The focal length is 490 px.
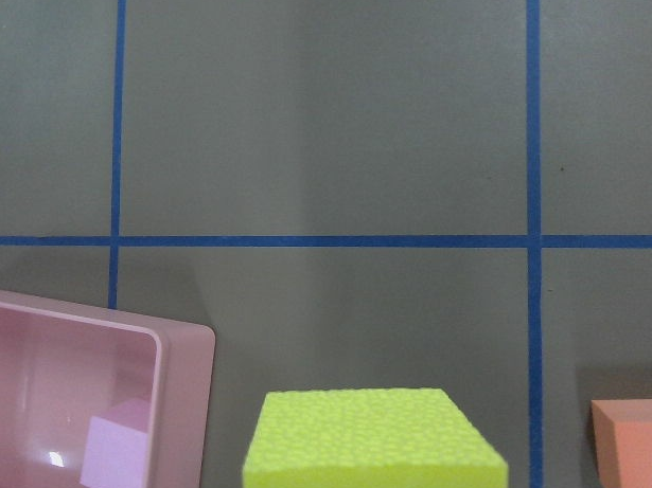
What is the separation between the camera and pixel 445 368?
0.404 metres

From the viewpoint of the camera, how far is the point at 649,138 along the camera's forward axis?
38.1cm

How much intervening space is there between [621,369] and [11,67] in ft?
2.153

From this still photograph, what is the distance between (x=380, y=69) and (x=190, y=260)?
0.248 metres

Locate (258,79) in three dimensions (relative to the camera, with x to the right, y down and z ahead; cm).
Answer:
(-6.4, -15.5, 46.0)

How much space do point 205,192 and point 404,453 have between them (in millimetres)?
393

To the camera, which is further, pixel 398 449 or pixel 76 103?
pixel 76 103

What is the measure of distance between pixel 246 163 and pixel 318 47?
4.94 inches

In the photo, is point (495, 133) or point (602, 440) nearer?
point (602, 440)

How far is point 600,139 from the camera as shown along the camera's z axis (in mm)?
389

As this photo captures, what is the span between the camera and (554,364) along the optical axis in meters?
0.386

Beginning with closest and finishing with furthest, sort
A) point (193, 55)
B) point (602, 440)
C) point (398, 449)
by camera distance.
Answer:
point (398, 449) < point (602, 440) < point (193, 55)

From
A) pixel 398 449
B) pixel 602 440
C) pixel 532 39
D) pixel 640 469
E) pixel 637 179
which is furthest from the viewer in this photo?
pixel 532 39

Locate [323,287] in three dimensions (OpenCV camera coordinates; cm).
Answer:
(-0.2, 3.8, 43.2)

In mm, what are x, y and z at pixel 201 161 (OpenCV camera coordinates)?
(-119, -79, 468)

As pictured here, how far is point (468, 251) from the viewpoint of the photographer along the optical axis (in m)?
0.407

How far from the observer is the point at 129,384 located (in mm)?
465

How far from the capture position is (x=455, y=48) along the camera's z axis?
42.0 centimetres

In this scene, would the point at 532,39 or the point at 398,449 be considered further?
the point at 532,39

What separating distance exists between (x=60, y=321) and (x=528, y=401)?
1.446 ft

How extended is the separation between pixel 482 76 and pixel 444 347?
230mm

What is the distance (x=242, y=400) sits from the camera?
44.0cm

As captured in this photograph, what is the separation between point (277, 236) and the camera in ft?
1.462
